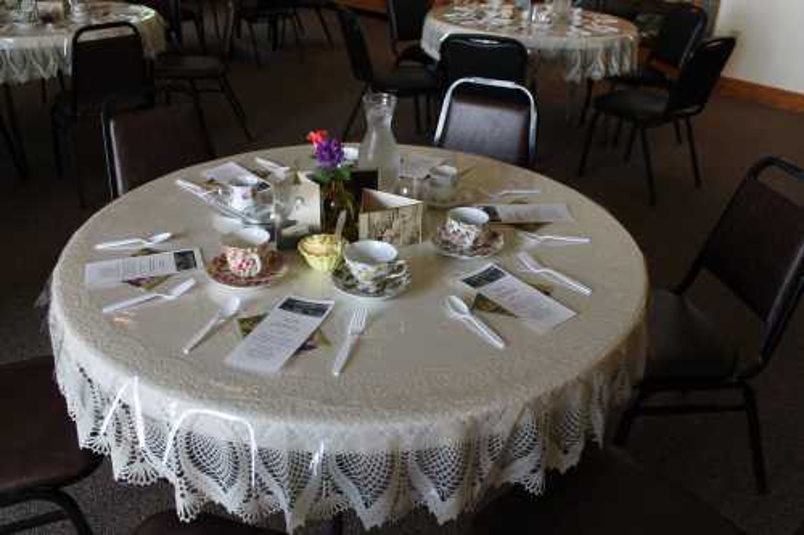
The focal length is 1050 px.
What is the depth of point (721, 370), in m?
2.25
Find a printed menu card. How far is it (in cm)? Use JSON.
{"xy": [142, 267], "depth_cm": 195.5}
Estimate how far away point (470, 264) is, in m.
2.02
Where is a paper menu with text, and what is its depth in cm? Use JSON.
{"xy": [518, 298], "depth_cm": 191.7}
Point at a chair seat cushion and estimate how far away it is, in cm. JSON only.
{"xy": [685, 343], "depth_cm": 232.0}
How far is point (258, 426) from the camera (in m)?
1.64
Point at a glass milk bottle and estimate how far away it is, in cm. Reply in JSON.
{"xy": [380, 140], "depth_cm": 219.6}
